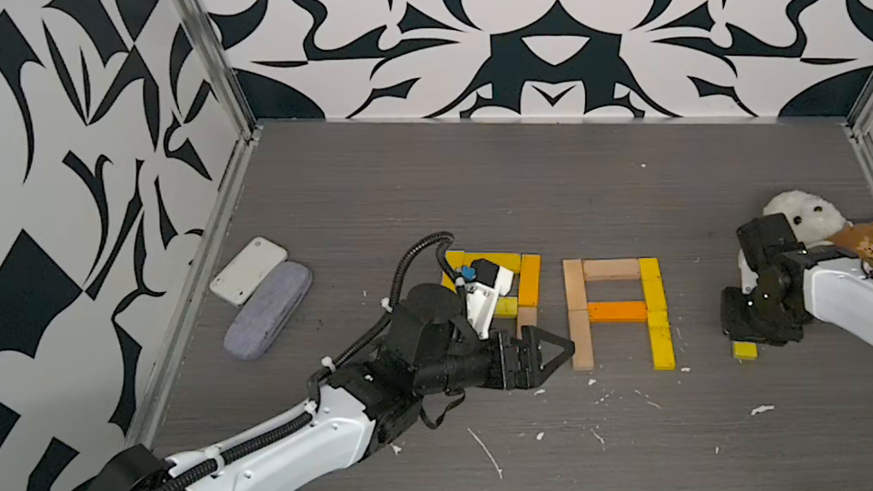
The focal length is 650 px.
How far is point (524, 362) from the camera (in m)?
0.708
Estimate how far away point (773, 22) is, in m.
1.121
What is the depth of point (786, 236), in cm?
77.5
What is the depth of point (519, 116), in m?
1.269
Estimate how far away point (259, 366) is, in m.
0.927
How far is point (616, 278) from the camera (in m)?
1.012
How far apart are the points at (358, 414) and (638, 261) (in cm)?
56.0
